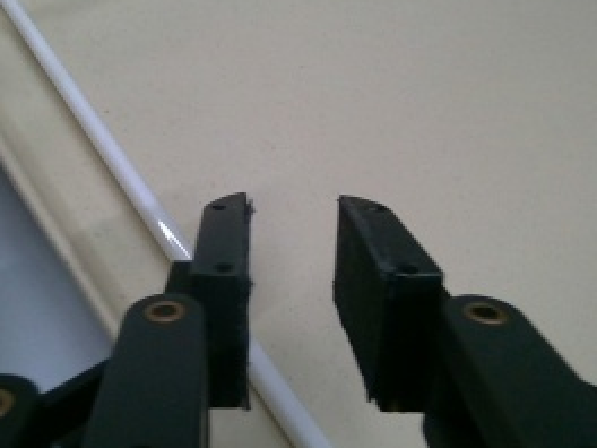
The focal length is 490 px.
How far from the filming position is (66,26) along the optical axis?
132 millimetres

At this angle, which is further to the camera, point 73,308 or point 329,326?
point 329,326

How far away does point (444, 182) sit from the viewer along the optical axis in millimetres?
169

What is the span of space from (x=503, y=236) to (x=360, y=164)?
0.177 feet

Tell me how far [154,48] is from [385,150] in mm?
79

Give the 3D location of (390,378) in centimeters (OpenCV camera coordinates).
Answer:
(1.4, 2.4, 7.7)

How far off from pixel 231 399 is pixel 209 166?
7.2 cm

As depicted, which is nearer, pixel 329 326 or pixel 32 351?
pixel 32 351

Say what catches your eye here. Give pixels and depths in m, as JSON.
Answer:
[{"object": "chopstick", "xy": [93, 127], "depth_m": 0.119}]

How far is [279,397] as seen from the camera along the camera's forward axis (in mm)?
114

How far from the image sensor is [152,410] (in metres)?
0.052

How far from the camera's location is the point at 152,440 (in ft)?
0.159

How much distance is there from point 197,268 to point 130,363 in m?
0.020

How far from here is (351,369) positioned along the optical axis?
12.6 cm

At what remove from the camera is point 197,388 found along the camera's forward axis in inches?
2.21

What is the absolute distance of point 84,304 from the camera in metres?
0.107

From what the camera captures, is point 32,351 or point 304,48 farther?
point 304,48

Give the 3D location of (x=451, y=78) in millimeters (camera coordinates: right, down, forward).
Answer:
(57, -55, 194)
